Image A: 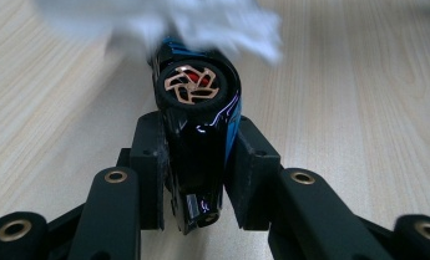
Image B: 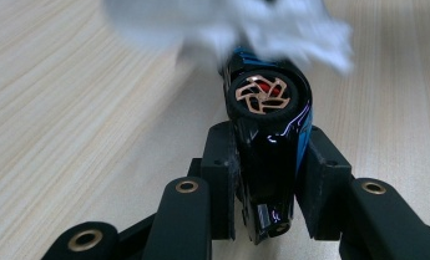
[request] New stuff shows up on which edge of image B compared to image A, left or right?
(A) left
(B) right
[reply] (A) left
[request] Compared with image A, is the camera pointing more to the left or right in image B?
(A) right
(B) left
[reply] (B) left
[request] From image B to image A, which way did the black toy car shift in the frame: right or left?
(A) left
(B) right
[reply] (A) left
